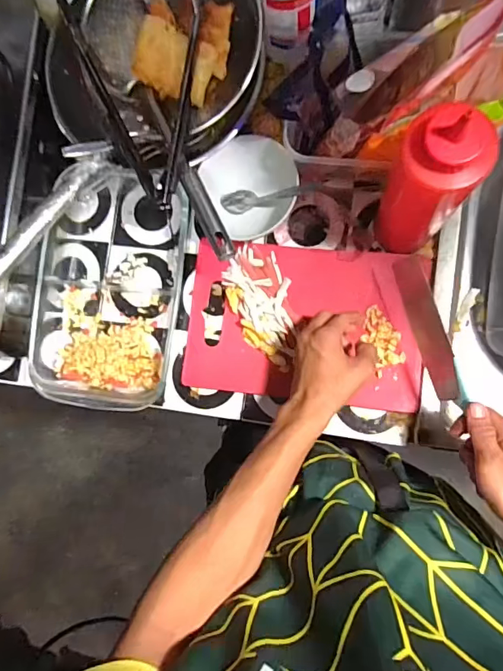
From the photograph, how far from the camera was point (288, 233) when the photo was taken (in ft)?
1.836

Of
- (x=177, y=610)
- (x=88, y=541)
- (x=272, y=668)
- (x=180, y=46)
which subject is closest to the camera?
(x=272, y=668)

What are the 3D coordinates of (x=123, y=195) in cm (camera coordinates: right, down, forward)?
(-16.7, -18.3, 59.0)

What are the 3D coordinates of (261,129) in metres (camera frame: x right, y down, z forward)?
(0.012, -0.259, 0.569)

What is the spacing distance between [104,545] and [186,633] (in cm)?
118.2

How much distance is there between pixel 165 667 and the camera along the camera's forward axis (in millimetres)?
294

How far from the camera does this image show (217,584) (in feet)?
1.161

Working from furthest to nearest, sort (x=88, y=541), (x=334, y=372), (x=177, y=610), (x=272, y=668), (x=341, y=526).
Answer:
(x=88, y=541), (x=334, y=372), (x=341, y=526), (x=177, y=610), (x=272, y=668)

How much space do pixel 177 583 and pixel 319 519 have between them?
0.414 ft

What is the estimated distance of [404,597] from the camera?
13.30 inches

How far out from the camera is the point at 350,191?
563mm

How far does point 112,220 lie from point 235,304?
200 millimetres

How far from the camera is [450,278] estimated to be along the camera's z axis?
1.705 feet

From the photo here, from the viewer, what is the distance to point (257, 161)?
539 mm

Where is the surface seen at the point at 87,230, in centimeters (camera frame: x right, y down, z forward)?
(-21.4, -13.7, 59.1)

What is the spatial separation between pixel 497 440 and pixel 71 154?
509 mm

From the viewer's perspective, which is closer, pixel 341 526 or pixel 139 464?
pixel 341 526

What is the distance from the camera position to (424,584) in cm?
34.8

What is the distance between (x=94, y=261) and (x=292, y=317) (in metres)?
0.269

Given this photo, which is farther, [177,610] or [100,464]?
[100,464]

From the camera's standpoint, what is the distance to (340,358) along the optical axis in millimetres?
451

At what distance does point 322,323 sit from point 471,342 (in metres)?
0.182

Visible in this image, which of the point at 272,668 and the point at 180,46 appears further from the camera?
the point at 180,46
